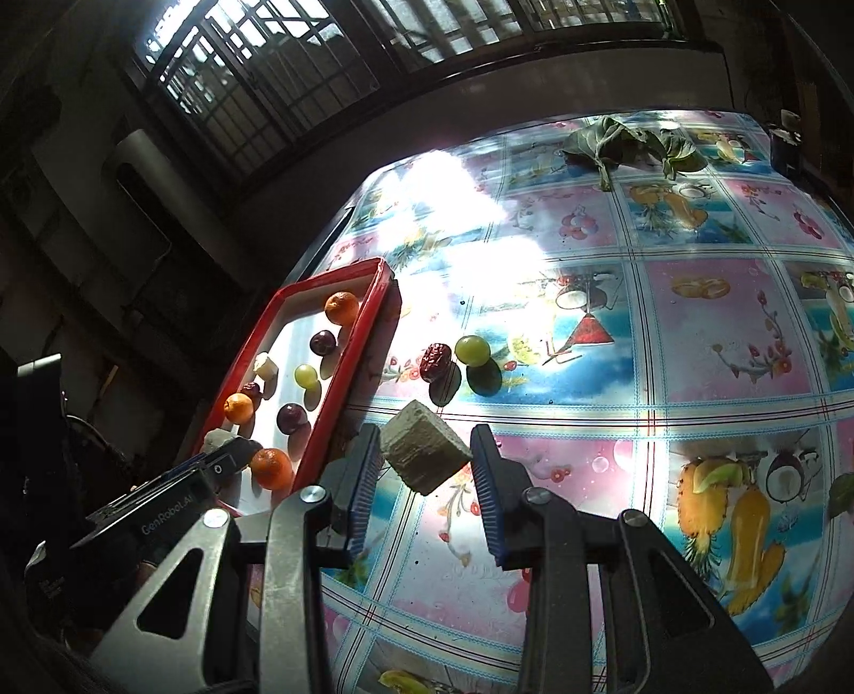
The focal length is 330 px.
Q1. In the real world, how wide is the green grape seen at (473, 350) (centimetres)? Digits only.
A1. 2.5

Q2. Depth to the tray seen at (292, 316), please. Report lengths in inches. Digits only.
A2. 16.9

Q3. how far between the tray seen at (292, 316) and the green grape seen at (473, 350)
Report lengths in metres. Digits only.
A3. 0.300

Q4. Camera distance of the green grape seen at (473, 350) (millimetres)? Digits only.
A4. 228

